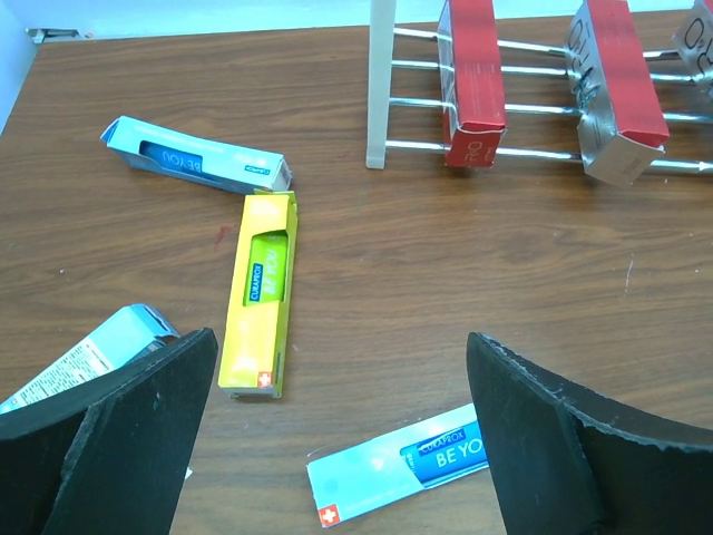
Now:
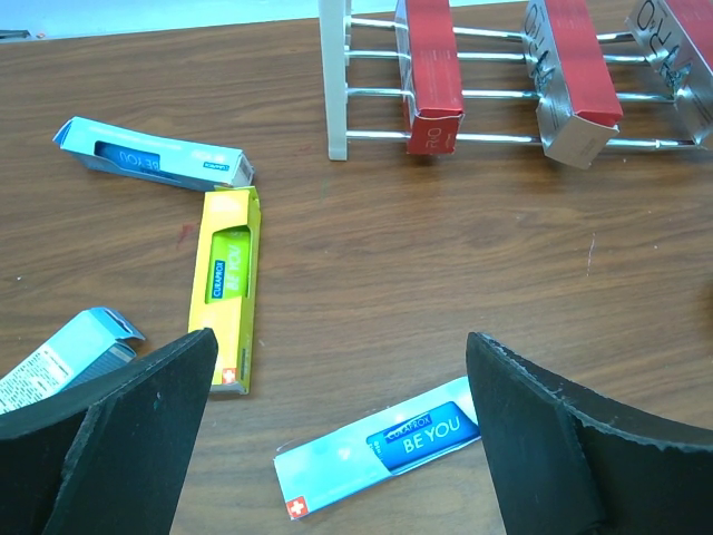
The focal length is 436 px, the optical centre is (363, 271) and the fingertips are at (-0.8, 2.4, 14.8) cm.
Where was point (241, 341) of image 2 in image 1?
[277, 345]
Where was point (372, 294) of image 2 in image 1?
[407, 305]
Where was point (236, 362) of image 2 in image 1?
[272, 366]
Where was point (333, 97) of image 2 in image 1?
[376, 105]
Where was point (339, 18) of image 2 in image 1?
[388, 26]
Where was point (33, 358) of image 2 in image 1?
[76, 351]
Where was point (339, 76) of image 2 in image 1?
[383, 84]
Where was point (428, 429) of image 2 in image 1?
[461, 444]
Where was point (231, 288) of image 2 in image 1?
[268, 291]
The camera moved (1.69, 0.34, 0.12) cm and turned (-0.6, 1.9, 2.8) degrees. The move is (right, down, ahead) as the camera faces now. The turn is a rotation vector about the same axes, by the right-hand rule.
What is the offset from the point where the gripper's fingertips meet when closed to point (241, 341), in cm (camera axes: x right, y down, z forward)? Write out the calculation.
In image 1: (277, 345)
Lens distortion: small
Without the rotation = (277, 345) rotated by (0.6, -1.9, -2.8) degrees = (266, 345)
Shift in x = 266 − 241 = 25 px
Pixels from centre = 266 − 363 = -97 px
Depth = (focal length × move right − pixels from centre × move ahead) / shift = (436 × 1.69 − (-97) × 0.12) / 25 = (736.84 − (-11.64)) / 25 = 748.48 / 25 = 29.9 cm
Right of the camera = (x − centre x) × depth / focal length = (241 − 363) × 29.9 / 436 = -8.4 cm
Down from the camera = (y − centre y) × depth / focal length = (341 − 271) × 29.9 / 436 = 4.8 cm
From the fingertips = (right, down, depth) − fingertips = (-8.4, 4.8, 29.9) − (-0.8, 2.4, 14.8) = (-7.6, 2.4, 15.1) cm
Between the fingers? no
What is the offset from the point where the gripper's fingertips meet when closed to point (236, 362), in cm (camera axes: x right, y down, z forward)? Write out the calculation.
In image 1: (272, 366)
Lens distortion: small
Without the rotation = (272, 366) rotated by (0.6, -1.9, -2.8) degrees = (262, 367)
Shift in x = 262 − 236 = 26 px
Pixels from centre = 262 − 363 = -101 px
Depth = (focal length × move right − pixels from centre × move ahead) / shift = (436 × 1.69 − (-101) × 0.12) / 26 = (736.84 − (-12.12)) / 26 = 748.96 / 26 = 28.8 cm
Right of the camera = (x − centre x) × depth / focal length = (236 − 363) × 28.8 / 436 = -8.4 cm
Down from the camera = (y − centre y) × depth / focal length = (362 − 271) × 28.8 / 436 = 6.0 cm
From the fingertips = (right, down, depth) − fingertips = (-8.4, 6.0, 28.8) − (-0.8, 2.4, 14.8) = (-7.6, 3.6, 14.0) cm
Between the fingers? no
